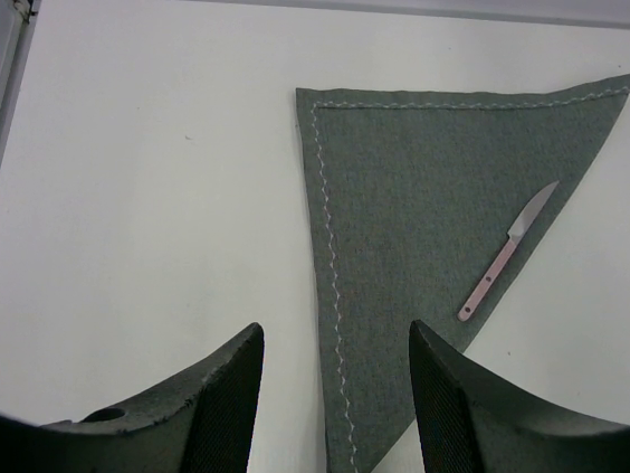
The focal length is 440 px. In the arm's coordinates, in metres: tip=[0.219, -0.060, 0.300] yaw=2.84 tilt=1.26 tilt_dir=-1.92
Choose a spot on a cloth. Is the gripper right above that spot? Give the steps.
Cloth: at (419, 179)
Going straight down, the gripper lands at: (299, 404)
Offset right in the image ≈ 0.137 m
Offset up in the image ≈ 0.259 m
Image right, in the arm's axes = (cos(yaw), sin(yaw)) = (cos(2.84), sin(2.84)) = (-0.955, 0.297)
Image up, in the arm's axes = (-sin(yaw), cos(yaw)) = (-0.297, -0.955)
Move = offset right * image right + offset up * image up = 0.137 * (-0.955, 0.297) + 0.259 * (-0.297, -0.955) = (-0.208, -0.207) m
Goal = tip + move = (0.219, -0.060) + (-0.208, -0.207) = (0.011, -0.267) m
Length of the move = sqrt((-0.208)^2 + (-0.207)^2) = 0.293 m
Lined up (within 0.02 m)? 0.293 >= 0.02, so no
